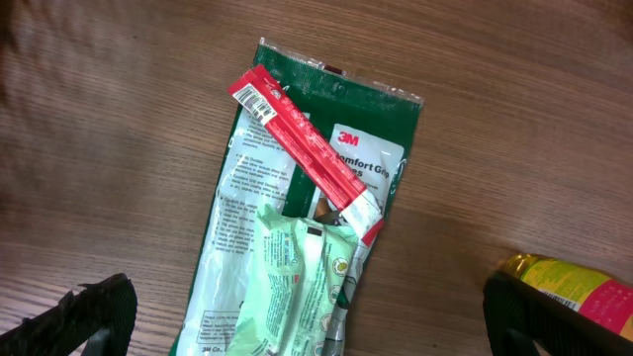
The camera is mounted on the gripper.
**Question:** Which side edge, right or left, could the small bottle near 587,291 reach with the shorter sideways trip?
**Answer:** Right

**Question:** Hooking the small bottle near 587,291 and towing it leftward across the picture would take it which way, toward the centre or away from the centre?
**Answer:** Toward the centre

